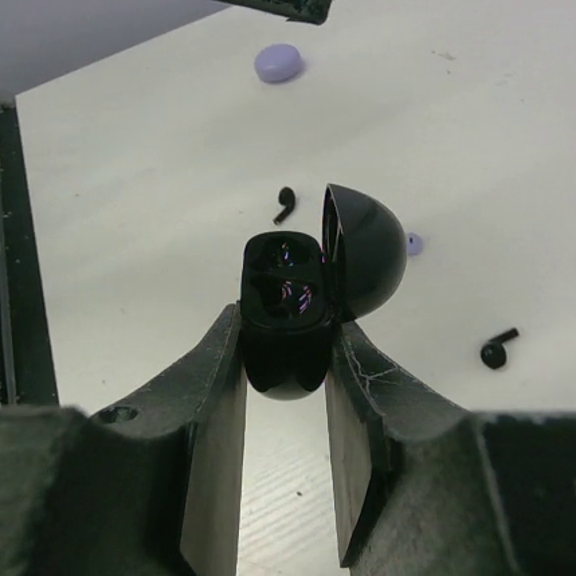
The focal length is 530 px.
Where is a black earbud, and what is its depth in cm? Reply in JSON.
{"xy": [493, 355], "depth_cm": 31.8}
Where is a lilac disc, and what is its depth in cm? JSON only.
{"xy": [278, 62], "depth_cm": 53.5}
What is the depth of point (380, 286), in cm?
11.2
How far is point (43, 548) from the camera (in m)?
0.033
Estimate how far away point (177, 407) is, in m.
0.079
